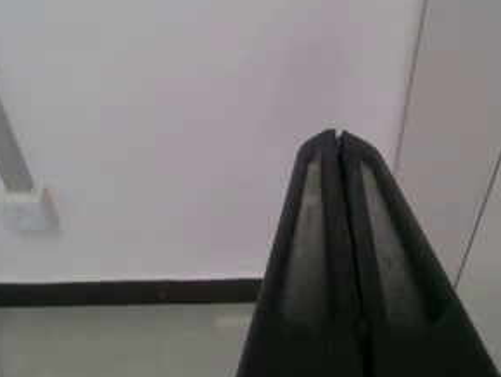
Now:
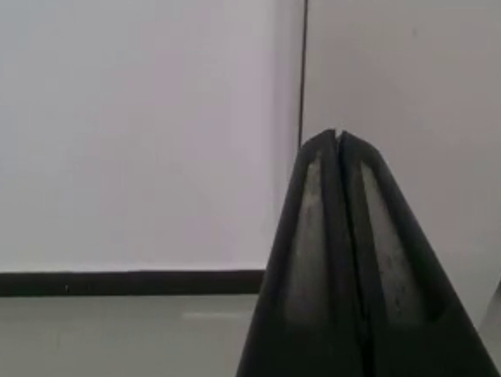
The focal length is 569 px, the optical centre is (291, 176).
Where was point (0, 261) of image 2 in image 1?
[104, 270]
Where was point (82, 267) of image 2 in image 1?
[183, 274]
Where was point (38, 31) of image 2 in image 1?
[176, 41]
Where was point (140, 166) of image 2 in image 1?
[257, 174]
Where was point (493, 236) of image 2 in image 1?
out of view
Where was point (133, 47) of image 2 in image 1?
[269, 55]
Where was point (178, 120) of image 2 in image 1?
[302, 127]
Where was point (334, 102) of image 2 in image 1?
out of view
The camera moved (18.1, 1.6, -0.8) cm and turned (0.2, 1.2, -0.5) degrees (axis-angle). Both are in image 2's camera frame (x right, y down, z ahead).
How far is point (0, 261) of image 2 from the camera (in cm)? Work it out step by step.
Same point in image 1: (104, 270)
Lens distortion: small
Corrected for the turn = (104, 270) rotated by (-0.2, -1.2, 0.5) degrees = (90, 271)
Parallax in x = 90 - 0 = 90 px
Pixels from centre = 90 - 291 = -201 px
Depth = (focal length · move right - pixels from centre · move ahead) / parallax = (569 · 18.1 - (-201) · (-0.8)) / 90 = (10298.9 - 160.8) / 90 = 10138.1 / 90 = 112.6 cm
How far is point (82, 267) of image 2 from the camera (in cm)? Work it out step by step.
Same point in image 1: (183, 274)
Lens distortion: small
Corrected for the turn = (183, 274) rotated by (-0.2, -1.2, 0.5) degrees = (170, 275)
Parallax in x = 170 - 82 = 88 px
Pixels from centre = 170 - 291 = -121 px
Depth = (focal length · move right - pixels from centre · move ahead) / parallax = (569 · 18.1 - (-121) · (-0.8)) / 88 = (10298.9 - 96.8) / 88 = 10202.1 / 88 = 115.9 cm
